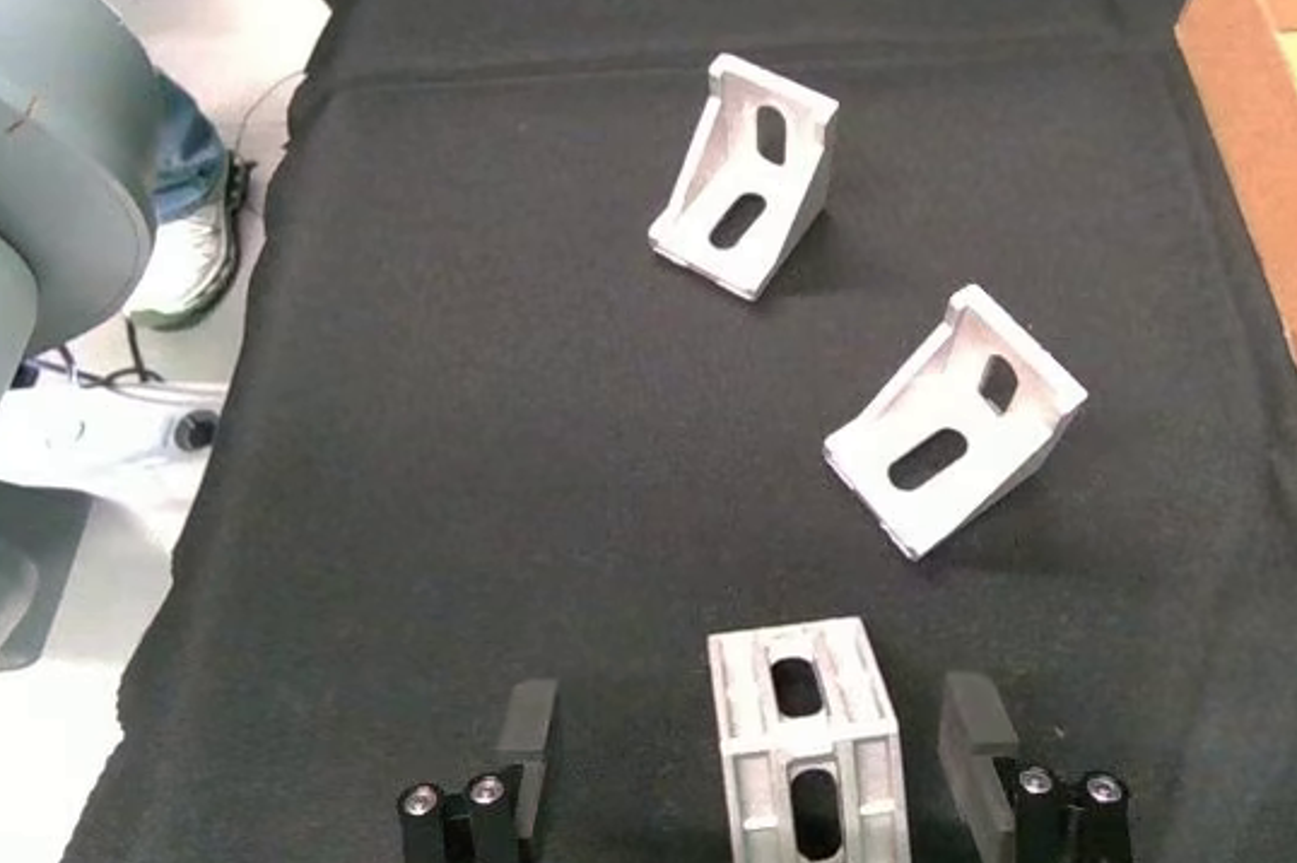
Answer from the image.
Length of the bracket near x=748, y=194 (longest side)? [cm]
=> 5.5 cm
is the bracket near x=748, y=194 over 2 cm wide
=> Yes
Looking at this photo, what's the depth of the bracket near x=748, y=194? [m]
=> 0.268 m
